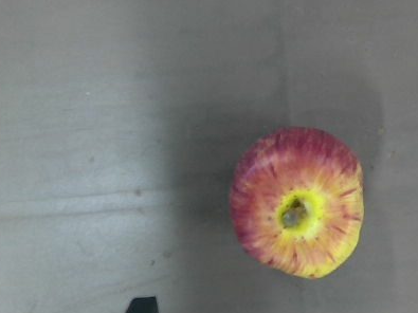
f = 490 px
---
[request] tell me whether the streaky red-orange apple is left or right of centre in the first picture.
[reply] right
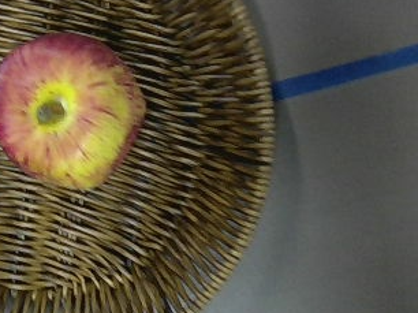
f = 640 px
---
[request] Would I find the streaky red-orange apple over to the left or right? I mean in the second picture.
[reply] left
